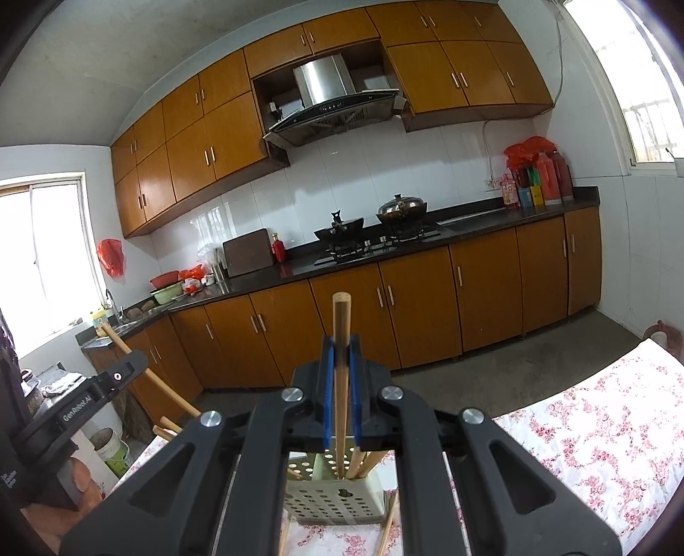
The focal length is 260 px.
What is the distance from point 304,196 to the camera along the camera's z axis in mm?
1802

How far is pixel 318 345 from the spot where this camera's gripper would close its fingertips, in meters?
1.381

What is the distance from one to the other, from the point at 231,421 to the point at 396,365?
1.488 metres

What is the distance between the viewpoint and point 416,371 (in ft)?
4.772

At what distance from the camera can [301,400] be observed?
7.6 cm

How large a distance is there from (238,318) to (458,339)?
1.281m

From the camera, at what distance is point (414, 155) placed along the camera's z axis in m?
1.625

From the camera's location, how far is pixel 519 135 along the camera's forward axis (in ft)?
4.706

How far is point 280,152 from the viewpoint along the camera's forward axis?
159.8 cm

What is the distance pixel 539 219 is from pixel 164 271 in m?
3.019

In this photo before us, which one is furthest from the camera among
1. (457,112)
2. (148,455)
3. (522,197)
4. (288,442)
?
(522,197)

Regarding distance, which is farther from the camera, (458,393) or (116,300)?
(116,300)

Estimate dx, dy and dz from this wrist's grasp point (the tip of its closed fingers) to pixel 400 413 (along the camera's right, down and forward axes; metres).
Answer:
(0.017, 0.004, -0.060)

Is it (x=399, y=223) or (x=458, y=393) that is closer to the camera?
(x=458, y=393)

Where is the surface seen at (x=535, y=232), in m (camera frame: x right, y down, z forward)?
(1.048, -0.253, 1.117)

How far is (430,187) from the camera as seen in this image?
5.460 feet

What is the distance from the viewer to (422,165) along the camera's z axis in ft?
5.361

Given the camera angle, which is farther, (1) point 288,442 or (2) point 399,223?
(2) point 399,223

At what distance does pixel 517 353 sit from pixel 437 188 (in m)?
1.195

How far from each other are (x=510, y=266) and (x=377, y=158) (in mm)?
1113

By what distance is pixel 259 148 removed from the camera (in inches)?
54.90

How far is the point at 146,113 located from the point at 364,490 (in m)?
2.573

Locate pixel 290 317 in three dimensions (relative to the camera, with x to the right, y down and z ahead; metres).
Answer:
(-0.283, 0.211, 1.431)

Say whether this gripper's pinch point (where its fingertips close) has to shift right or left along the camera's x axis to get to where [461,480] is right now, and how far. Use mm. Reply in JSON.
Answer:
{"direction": "right", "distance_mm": 33}

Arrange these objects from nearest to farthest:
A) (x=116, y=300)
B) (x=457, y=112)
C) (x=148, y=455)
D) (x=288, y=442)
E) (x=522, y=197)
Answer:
(x=288, y=442) < (x=148, y=455) < (x=457, y=112) < (x=522, y=197) < (x=116, y=300)

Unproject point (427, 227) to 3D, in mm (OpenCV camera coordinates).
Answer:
(549, -330, 1592)

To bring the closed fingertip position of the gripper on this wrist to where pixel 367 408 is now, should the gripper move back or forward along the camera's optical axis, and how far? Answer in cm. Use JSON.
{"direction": "back", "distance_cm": 5.3}
